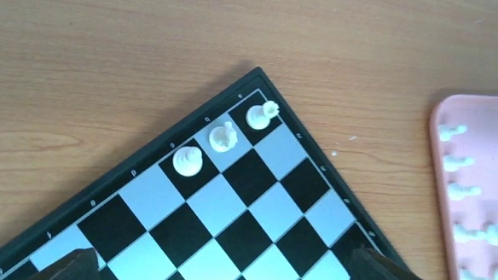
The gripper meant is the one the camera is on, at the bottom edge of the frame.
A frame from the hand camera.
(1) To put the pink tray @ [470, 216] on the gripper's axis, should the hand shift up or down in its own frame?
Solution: Down.
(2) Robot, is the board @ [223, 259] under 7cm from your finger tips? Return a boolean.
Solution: False
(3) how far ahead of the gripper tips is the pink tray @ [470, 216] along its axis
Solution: ~18.0cm.
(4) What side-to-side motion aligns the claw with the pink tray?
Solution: Right: 22.8cm.
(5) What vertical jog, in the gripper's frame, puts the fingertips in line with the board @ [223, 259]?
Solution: Down: 9.2cm.
